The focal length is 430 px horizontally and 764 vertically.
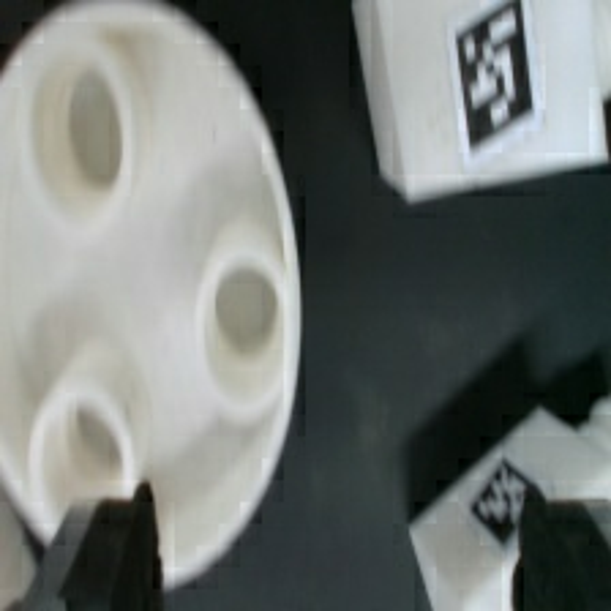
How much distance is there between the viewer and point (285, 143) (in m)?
0.160

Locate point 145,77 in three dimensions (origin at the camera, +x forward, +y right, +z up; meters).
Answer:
(0.142, -0.054, 0.041)

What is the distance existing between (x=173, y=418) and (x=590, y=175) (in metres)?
0.170

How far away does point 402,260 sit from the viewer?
170mm

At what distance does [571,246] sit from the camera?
17.5cm

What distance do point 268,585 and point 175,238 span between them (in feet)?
0.305

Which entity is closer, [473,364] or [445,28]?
[445,28]

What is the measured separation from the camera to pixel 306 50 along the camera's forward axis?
15.6 centimetres

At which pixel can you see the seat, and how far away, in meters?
(137,260), 0.150 meters

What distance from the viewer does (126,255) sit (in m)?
0.149

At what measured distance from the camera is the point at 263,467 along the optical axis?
143 mm

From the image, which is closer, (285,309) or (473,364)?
(285,309)

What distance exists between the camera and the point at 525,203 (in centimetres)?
17.1

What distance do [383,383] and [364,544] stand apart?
4.2 cm

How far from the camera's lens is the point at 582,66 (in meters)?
0.129

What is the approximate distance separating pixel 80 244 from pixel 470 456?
0.159m

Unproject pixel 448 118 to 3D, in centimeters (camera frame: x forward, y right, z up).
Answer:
(12.8, 4.1, 3.0)

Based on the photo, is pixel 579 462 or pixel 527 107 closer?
pixel 527 107
